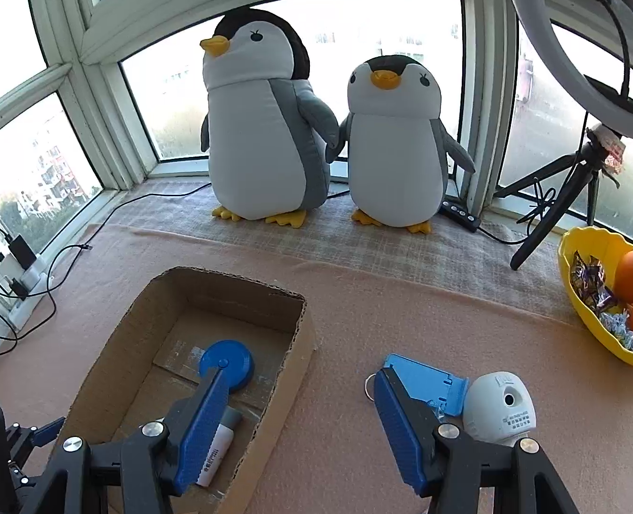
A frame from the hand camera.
Q1. Say which is nearer to the lens: pixel (155, 197) or the pink felt mat @ (392, 318). Use a full sentence.
A1. Between pixel (155, 197) and the pink felt mat @ (392, 318), the one closer to the camera is the pink felt mat @ (392, 318).

Q2. Measure the cardboard box @ (222, 279) to the flat blue plastic card holder @ (431, 385), straight line. Use a full sentence.
A2. The segment joining the cardboard box @ (222, 279) and the flat blue plastic card holder @ (431, 385) has a length of 8.0 inches.

Q3. Depth reading at the blue disc @ (237, 361)? Use a full sentence.
A3. From the look of it, the blue disc @ (237, 361) is 9.0 inches from the camera.

Q4. What depth would a depth sensor at the camera report for the flat blue plastic card holder @ (431, 385)? Use a full sentence.
A4. From where the picture was taken, the flat blue plastic card holder @ (431, 385) is about 8.3 inches away.

Q5. Please tell me the depth of pixel (88, 168) as seen from the camera. Use a full sentence.
A5. The z-distance from the camera to pixel (88, 168) is 20.4 inches.

Q6. how far between the pink felt mat @ (392, 318) and the blue disc @ (237, 361)
Reply in plain English.
A6. Straight-line distance, the pink felt mat @ (392, 318) to the blue disc @ (237, 361): 5.9 inches.

